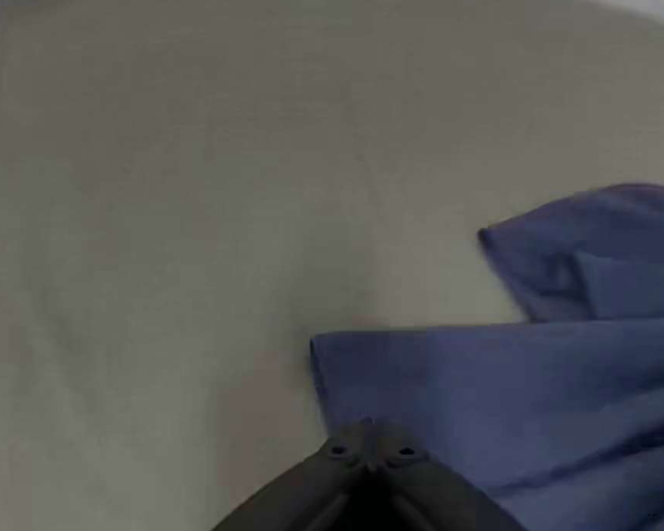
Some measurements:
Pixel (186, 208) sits 26.6 centimeters from the camera.
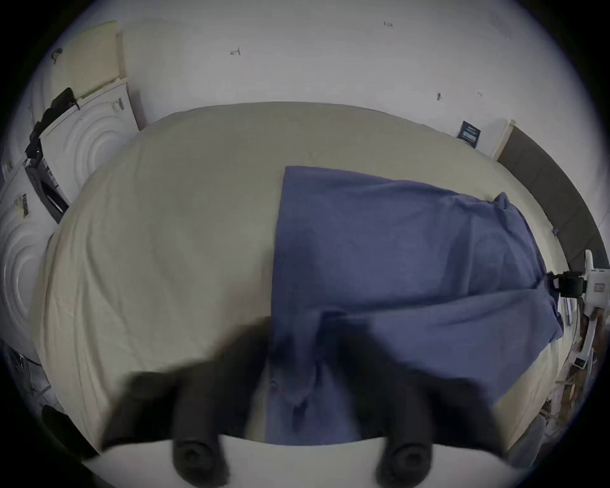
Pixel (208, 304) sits 13.8 centimeters from the camera.
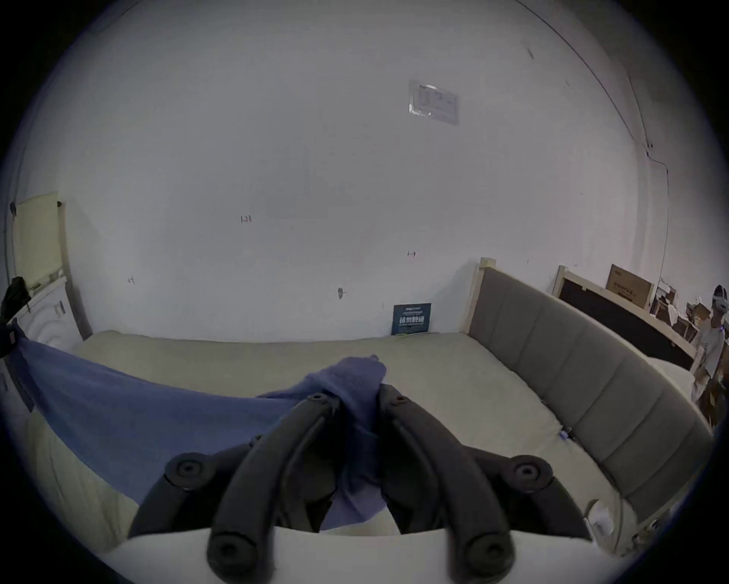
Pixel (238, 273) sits 69.6 centimeters from the camera.
